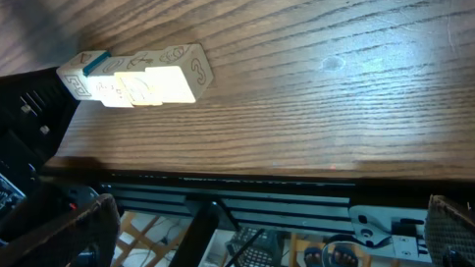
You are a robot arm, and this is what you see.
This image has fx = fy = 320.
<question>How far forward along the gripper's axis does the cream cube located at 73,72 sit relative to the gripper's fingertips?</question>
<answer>159 mm</answer>
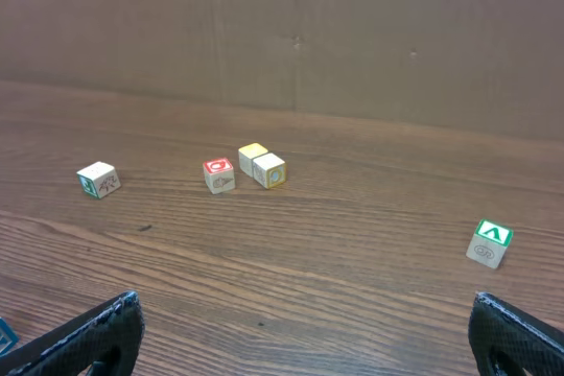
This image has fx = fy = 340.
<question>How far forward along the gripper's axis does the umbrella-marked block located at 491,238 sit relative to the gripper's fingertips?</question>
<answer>189 mm</answer>
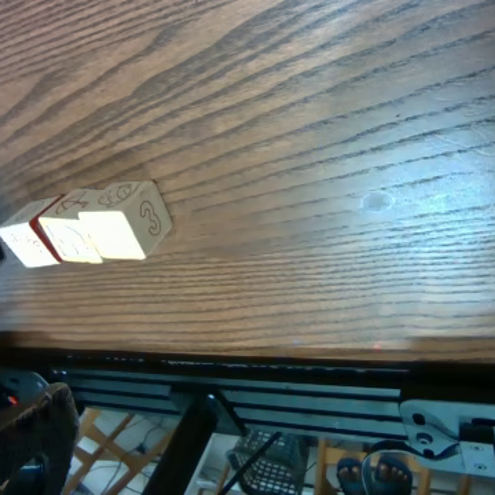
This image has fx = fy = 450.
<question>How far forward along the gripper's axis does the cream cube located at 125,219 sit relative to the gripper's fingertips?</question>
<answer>129 mm</answer>
